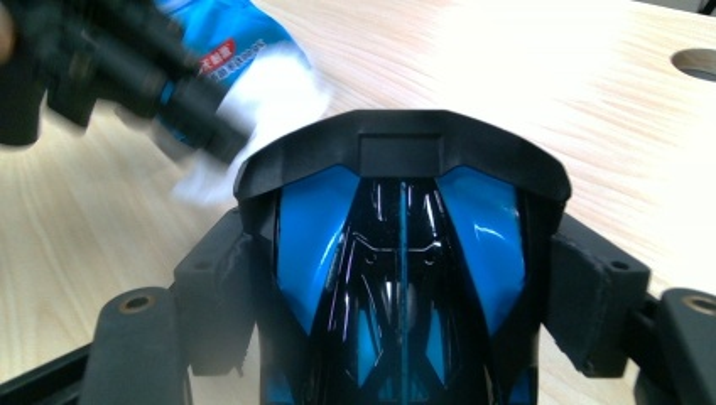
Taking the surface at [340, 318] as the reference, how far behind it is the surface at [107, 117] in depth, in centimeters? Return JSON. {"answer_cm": 24}
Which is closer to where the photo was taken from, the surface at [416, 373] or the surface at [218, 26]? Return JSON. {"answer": "surface at [416, 373]"}
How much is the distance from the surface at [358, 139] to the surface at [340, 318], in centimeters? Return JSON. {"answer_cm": 4}
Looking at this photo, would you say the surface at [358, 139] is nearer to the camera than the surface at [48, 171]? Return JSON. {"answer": true}
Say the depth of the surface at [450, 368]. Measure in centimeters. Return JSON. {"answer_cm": 7}
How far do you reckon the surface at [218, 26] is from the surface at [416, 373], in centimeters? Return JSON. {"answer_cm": 26}
